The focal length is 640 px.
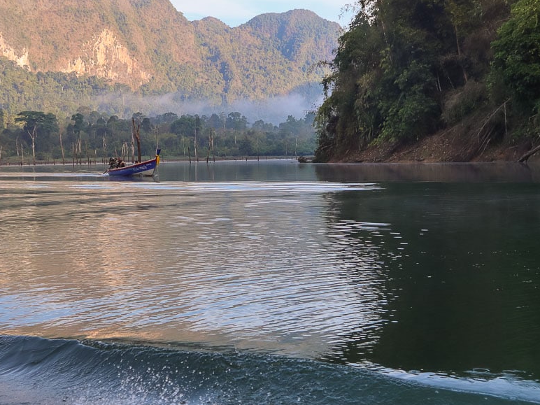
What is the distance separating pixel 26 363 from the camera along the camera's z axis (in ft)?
21.1

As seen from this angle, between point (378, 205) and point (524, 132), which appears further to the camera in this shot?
point (524, 132)

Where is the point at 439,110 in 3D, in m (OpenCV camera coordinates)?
(16.40, -8.93, 63.86)

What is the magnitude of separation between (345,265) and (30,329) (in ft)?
19.6

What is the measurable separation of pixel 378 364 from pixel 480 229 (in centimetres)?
1060

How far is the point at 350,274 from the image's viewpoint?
10.8 m

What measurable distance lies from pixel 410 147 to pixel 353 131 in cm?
1154

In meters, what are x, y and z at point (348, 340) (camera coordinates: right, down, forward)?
(0.83, 1.47, 6.99)

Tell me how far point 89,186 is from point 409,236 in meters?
35.1

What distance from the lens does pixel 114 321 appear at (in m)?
7.81

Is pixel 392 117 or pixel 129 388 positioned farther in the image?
pixel 392 117

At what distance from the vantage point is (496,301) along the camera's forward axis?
8.74 m

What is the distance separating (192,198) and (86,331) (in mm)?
23621

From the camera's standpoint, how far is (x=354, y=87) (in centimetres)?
7446

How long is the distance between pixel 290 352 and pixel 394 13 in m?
61.6

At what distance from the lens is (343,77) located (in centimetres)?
7633

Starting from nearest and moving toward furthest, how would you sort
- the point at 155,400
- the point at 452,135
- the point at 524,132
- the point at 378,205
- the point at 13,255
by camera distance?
1. the point at 155,400
2. the point at 13,255
3. the point at 378,205
4. the point at 524,132
5. the point at 452,135

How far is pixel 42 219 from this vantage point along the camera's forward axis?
68.6 feet

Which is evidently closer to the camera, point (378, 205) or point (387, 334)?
point (387, 334)

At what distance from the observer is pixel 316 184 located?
38947 mm

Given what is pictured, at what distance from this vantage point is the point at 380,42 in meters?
68.6

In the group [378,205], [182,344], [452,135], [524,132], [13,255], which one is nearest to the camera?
[182,344]

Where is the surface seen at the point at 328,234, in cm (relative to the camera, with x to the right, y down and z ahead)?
(143, 79, 1615)
